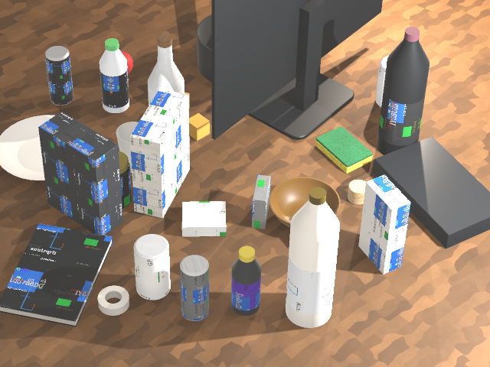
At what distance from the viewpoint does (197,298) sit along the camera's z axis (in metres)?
2.338

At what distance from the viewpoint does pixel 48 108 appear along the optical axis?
2.835m

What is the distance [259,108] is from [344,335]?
2.193 feet

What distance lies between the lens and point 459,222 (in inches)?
99.81

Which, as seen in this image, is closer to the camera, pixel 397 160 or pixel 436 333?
pixel 436 333

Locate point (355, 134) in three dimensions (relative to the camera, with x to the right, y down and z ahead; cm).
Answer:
(24.5, -10.9, 278.8)

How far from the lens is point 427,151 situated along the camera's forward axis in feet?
8.821

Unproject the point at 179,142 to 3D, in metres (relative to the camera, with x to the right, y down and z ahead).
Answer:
(-0.133, -0.083, 2.571)

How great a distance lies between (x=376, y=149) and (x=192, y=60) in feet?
1.679

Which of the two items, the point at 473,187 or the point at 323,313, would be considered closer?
the point at 323,313

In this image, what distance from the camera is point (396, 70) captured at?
257.6 centimetres

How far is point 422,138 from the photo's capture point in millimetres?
2781

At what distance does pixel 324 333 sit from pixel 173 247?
1.200 feet

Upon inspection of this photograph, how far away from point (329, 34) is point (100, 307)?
2.777 feet

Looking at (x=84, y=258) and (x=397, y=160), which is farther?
(x=397, y=160)

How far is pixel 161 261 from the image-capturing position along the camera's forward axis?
2.351 m

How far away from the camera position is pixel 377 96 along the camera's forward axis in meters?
2.845

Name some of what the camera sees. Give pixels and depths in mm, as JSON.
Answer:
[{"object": "bottle", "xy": [311, 261], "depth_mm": 2255}, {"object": "cube", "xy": [198, 127], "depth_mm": 2740}]
